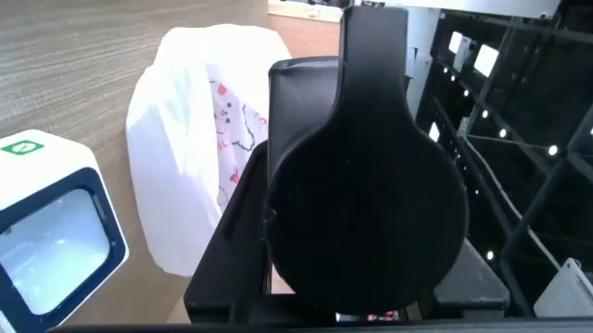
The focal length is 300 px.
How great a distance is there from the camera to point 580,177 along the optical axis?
289.2cm

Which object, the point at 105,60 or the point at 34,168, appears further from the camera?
the point at 105,60

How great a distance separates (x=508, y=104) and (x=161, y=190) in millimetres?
4537

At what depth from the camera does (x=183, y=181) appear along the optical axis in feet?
0.94

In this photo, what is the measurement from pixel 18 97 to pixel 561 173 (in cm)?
404.6

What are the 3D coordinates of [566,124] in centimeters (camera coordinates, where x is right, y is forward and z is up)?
(277.3, 307.4, 42.6)

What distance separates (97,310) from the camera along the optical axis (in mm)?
334

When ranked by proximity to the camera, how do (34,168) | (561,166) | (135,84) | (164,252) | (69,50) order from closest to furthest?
(34,168), (69,50), (135,84), (164,252), (561,166)

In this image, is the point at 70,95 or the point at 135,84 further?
the point at 135,84

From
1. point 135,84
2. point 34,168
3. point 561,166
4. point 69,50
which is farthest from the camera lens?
point 561,166

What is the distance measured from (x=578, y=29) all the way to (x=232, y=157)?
423.3 centimetres

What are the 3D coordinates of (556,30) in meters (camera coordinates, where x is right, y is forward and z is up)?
(2.850, 3.286, 1.480)

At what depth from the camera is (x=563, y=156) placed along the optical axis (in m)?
3.04

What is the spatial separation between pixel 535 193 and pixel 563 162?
43.6 cm

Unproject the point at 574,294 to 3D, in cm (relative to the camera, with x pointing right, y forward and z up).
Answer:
(243.2, 263.1, -112.9)

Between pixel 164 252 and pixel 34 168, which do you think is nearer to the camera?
pixel 34 168

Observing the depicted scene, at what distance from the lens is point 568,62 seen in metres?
3.16

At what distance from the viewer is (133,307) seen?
0.40 meters

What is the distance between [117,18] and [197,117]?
12.4cm

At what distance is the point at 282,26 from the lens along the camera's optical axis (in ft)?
2.34

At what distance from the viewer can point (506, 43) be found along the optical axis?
395.6cm

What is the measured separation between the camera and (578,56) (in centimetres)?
308.1

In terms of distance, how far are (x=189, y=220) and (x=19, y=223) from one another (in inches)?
6.12
